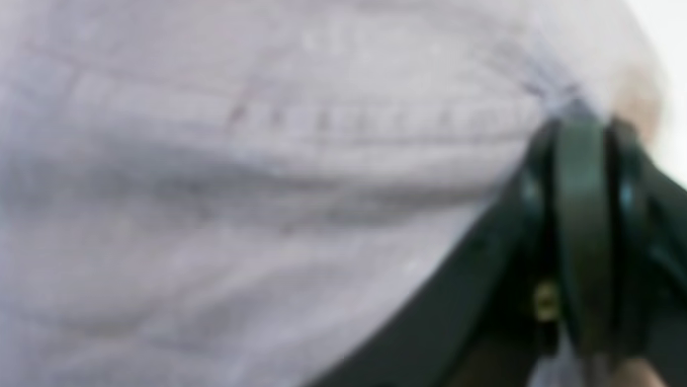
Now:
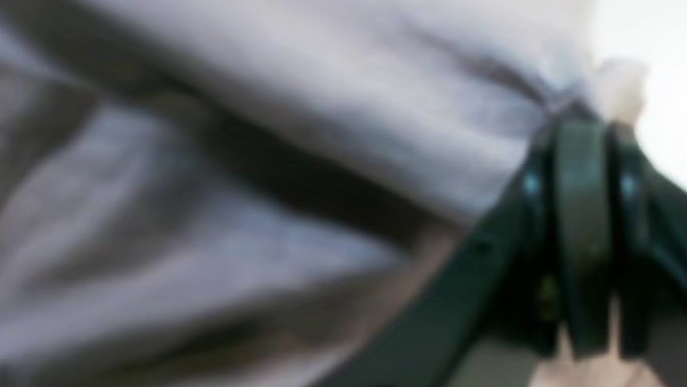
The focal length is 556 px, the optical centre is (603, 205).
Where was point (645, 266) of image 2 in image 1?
on the gripper
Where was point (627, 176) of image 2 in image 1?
on the gripper
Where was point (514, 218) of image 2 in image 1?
on the gripper
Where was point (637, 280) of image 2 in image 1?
on the gripper
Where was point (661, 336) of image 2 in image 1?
on the gripper
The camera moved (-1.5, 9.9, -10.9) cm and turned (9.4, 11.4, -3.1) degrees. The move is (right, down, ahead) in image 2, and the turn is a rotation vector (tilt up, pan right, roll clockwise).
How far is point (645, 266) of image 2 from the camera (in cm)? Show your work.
Same point in image 1: it moves with the camera, so can't triangulate
Estimated depth ≈ 9.3 cm
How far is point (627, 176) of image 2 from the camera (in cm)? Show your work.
Same point in image 1: it moves with the camera, so can't triangulate
Estimated depth ≈ 9.8 cm
